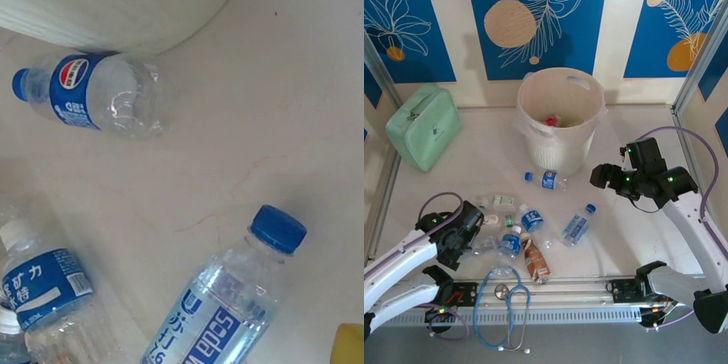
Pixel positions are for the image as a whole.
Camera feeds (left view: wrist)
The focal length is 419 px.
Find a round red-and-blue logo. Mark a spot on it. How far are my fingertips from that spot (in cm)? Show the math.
Where the fingertips would meet: pixel (163, 342), depth ≈ 9.4 cm
Round red-and-blue logo: pixel (73, 72), depth ≈ 30.7 cm
Ahead = object depth − fingertip depth = 30.7 − 9.4 = 21.3 cm
Right of the fingertips ≈ -6.3 cm
Down from the fingertips ≈ -12.3 cm
Total distance = √(ahead² + right² + down²) = √(21.3² + (-6.3)² + (-12.3)²) = 25.4 cm
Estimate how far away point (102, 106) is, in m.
0.289
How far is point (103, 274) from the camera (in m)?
0.364
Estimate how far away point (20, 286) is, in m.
0.327
